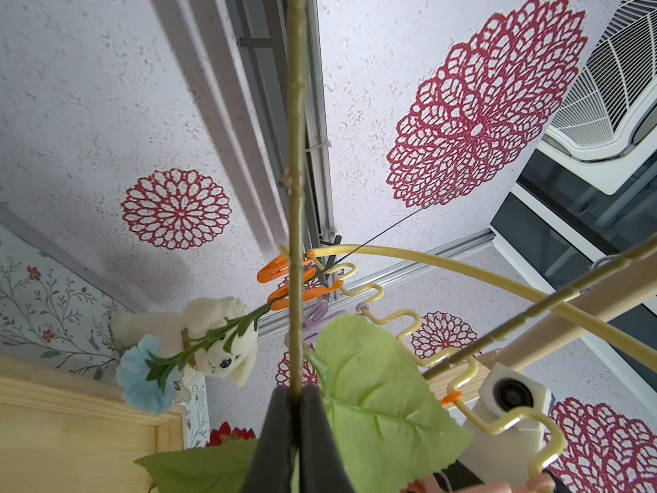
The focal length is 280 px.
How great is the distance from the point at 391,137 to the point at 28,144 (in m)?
0.513

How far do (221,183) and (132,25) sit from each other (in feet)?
0.701

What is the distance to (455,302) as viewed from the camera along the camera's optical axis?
0.839 m

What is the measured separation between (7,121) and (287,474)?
0.431 metres

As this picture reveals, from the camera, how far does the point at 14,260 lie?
28.3cm

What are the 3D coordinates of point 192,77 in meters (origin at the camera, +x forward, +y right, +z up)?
(0.312, -0.162, 0.189)

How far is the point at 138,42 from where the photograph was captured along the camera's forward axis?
0.878 ft

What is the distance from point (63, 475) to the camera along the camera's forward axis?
0.859 feet

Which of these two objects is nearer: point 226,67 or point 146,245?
point 226,67

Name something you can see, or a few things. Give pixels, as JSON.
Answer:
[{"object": "light-blue carnation", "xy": [140, 380]}]

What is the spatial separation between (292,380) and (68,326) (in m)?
0.420

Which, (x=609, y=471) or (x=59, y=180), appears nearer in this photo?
(x=59, y=180)

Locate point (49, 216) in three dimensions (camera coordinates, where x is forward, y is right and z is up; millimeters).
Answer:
(344, -386, 39)

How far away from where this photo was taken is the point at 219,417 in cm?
70.8

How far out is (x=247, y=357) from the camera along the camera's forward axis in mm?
442

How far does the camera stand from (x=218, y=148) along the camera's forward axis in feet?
1.293

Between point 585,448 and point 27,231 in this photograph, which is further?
point 585,448

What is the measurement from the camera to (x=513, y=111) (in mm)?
586
